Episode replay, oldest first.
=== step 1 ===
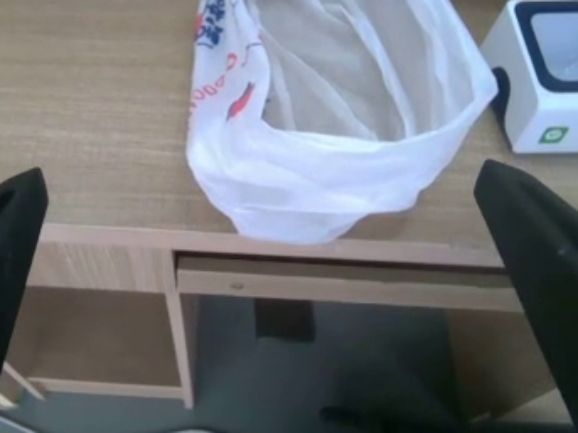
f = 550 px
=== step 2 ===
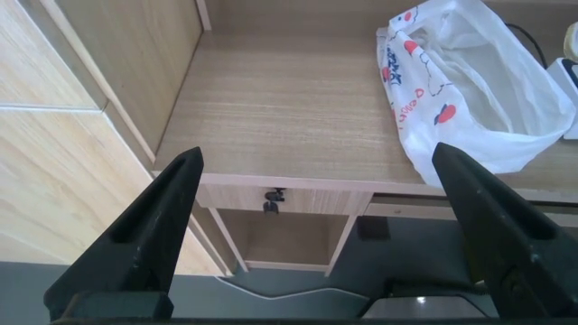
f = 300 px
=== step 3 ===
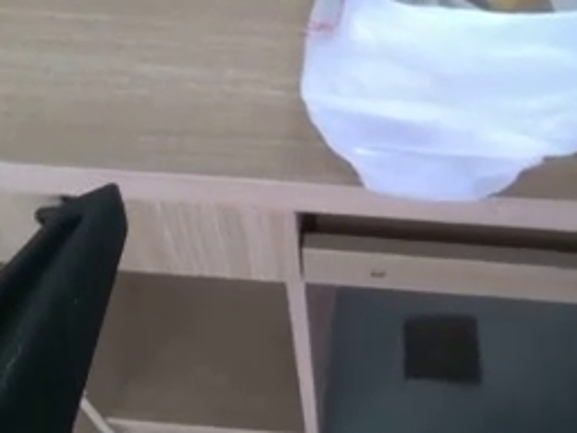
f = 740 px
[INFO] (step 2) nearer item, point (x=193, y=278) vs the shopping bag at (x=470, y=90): The shopping bag at (x=470, y=90).
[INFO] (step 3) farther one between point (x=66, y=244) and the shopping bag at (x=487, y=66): The shopping bag at (x=487, y=66).
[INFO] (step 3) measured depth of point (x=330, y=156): 42.1 cm.
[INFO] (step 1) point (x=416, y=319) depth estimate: 112.1 cm.
